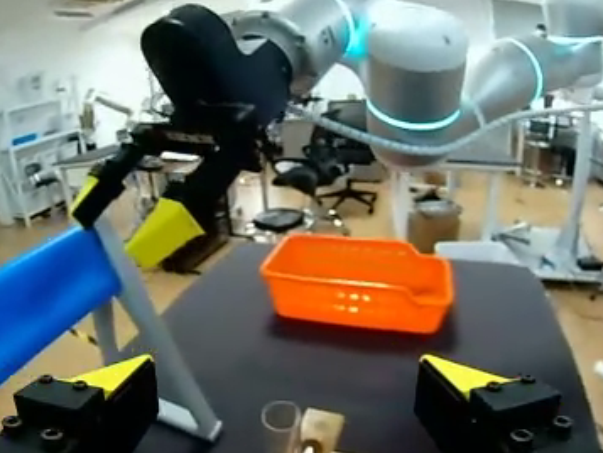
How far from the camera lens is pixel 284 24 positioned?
0.819 ft

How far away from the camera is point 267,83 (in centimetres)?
24.6

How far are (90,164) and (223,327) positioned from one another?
270.5 cm

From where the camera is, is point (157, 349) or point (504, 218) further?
point (504, 218)

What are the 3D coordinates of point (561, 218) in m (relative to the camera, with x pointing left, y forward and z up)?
(-2.519, 2.807, 0.080)

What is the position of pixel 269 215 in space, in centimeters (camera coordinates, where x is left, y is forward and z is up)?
(19.5, 218.7, 6.7)

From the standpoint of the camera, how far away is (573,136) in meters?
3.627

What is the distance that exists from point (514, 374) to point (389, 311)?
212 mm

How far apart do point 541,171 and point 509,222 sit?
6.240 feet

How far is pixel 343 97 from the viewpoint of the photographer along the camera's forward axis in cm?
500.0

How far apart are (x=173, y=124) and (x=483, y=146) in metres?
2.258

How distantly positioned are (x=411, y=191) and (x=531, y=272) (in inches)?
116.74

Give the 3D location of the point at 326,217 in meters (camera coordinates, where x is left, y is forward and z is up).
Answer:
(-0.206, 2.899, 0.074)

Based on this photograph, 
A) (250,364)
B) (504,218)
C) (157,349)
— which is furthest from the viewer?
(504,218)

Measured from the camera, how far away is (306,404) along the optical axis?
40.5 cm

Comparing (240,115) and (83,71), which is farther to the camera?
(83,71)

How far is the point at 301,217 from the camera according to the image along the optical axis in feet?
6.942

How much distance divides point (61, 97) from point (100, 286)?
511.9cm

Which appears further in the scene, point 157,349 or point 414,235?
point 414,235

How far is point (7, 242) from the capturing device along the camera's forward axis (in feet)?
9.704

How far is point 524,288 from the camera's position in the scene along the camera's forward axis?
598 mm

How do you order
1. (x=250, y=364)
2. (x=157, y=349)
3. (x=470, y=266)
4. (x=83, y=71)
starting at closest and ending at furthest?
(x=157, y=349), (x=250, y=364), (x=470, y=266), (x=83, y=71)

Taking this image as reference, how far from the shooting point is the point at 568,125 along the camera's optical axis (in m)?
3.675
